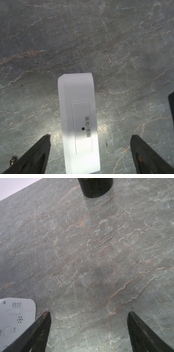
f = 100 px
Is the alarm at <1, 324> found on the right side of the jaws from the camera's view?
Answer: Nope.
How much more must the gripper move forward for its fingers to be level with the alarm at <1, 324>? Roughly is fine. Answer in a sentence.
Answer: Moving straight along its axis, the tool tip reaches the level of the alarm at <1, 324> after 1 inch.
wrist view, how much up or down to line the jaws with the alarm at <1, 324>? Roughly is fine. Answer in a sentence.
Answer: On the wrist cam picture, the alarm at <1, 324> is away from where the fingers aim, vertically, by 2 inches down.
